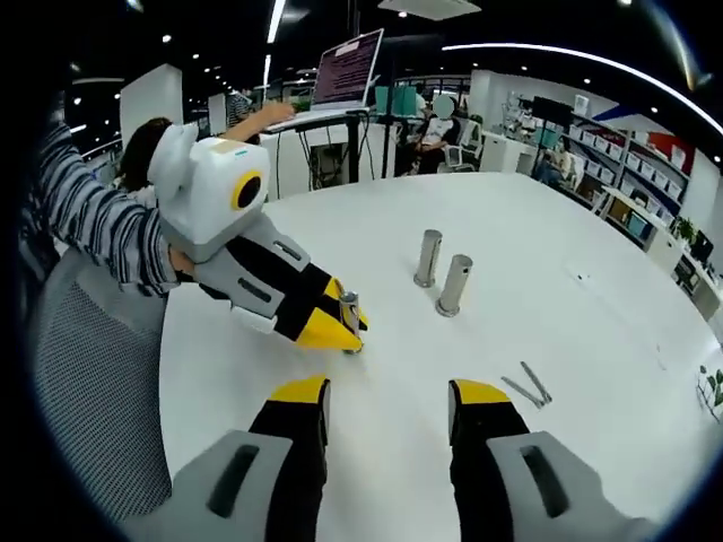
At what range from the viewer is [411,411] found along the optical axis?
0.537 ft

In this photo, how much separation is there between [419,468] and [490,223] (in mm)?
421

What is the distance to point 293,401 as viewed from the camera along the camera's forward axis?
0.269 ft

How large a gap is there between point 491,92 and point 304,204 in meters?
6.070

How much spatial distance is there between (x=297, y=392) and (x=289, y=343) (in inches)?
5.11

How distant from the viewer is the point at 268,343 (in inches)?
8.12

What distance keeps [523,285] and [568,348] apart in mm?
110

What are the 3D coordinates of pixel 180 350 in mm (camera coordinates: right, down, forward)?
(-210, 79, 184)

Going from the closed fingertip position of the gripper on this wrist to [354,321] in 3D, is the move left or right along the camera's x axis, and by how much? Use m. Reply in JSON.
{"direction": "left", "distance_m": 0.020}

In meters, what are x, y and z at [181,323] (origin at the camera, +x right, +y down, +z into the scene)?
(-0.231, 0.056, 0.211)

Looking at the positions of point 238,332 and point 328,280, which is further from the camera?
point 238,332

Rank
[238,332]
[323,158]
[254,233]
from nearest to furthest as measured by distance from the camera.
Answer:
1. [254,233]
2. [238,332]
3. [323,158]

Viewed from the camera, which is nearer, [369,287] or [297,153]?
[369,287]

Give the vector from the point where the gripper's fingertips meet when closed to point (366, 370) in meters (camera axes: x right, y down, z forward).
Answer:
(-0.012, 0.018, 0.066)

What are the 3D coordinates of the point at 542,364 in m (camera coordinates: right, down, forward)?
(0.170, 0.089, 0.189)

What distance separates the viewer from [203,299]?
0.795 feet

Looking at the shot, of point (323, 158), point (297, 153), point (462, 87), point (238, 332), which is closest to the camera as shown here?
point (238, 332)

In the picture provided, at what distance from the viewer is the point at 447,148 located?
2.157 meters

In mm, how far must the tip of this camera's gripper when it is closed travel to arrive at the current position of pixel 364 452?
66

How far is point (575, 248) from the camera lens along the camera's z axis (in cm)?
37.4

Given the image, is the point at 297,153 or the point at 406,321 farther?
the point at 297,153

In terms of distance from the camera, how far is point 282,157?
168.3cm

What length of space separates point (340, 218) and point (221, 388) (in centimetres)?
31.6

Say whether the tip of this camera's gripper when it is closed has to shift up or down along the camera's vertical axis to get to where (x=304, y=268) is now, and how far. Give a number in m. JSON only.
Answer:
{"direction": "up", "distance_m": 0.068}

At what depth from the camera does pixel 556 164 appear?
9.187 ft

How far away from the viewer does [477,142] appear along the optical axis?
297.4 cm

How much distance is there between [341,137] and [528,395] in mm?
2119
